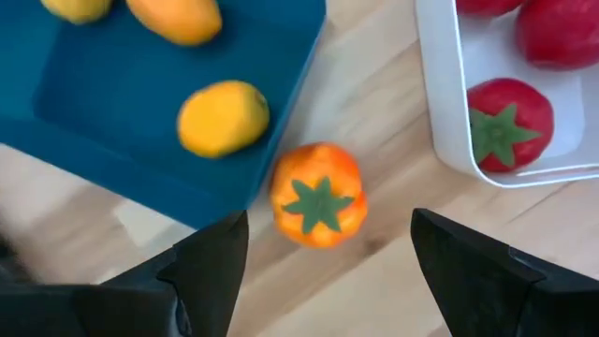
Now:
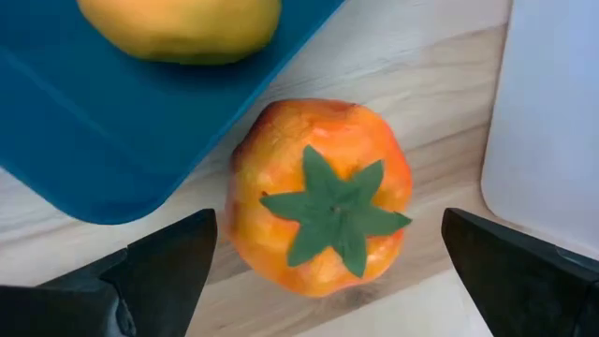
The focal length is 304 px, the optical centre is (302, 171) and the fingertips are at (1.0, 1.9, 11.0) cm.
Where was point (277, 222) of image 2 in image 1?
[293, 216]
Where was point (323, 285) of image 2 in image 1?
[325, 240]
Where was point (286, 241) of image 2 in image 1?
[299, 224]
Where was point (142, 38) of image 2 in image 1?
[211, 151]
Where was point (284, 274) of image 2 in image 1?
[305, 239]
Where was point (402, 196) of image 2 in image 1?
[348, 187]
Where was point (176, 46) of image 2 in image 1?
[226, 149]
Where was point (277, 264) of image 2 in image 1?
[300, 235]
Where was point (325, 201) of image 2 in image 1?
[311, 201]
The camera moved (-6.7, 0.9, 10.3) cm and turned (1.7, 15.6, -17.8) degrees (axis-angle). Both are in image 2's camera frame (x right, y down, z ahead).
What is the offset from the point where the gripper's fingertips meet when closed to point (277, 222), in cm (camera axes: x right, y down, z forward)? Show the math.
Match in image 1: (293, 216)
Lens distortion: small
With the camera's turn undone = (293, 216) rotated by (-1.7, -15.6, 17.8) degrees = (193, 209)
Disparity in x = 193 - 277 = -84 px
Pixels from centre = 193 - 302 = -109 px
Depth = (focal length * move right - pixels from centre * move ahead) / disparity = (304 * (-6.7) - (-109) * 10.3) / (-84) = (-2036.8 - (-1122.7)) / (-84) = -914.1 / (-84) = 10.9 cm
Right of the camera = (x - centre x) * depth / focal length = (277 - 302) * 10.9 / 304 = -0.9 cm
Down from the camera = (y - centre y) * depth / focal length = (222 - 171) * 10.9 / 304 = 1.8 cm
From the fingertips = (right, down, depth) - fingertips = (-0.9, 1.8, 10.9) - (1.0, 1.9, 11.0) = (-1.9, -0.1, -0.1) cm
If I closed now, would that point be between the fingertips? yes
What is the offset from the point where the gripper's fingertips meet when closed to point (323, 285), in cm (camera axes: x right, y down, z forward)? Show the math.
Match in image 1: (325, 240)
Lens distortion: small
With the camera's turn undone = (325, 240) rotated by (-1.7, -15.6, 17.8) degrees = (218, 242)
Disparity in x = 218 - 323 = -105 px
Pixels from centre = 218 - 302 = -84 px
Depth = (focal length * move right - pixels from centre * move ahead) / disparity = (304 * (-6.7) - (-84) * 10.3) / (-105) = (-2036.8 - (-865.2)) / (-105) = -1171.6 / (-105) = 11.2 cm
Right of the camera = (x - centre x) * depth / focal length = (323 - 302) * 11.2 / 304 = 0.8 cm
Down from the camera = (y - centre y) * depth / focal length = (285 - 171) * 11.2 / 304 = 4.2 cm
From the fingertips = (right, down, depth) - fingertips = (0.8, 4.2, 11.2) - (1.0, 1.9, 11.0) = (-0.2, 2.3, 0.2) cm
If I closed now, would that point be between the fingertips? no
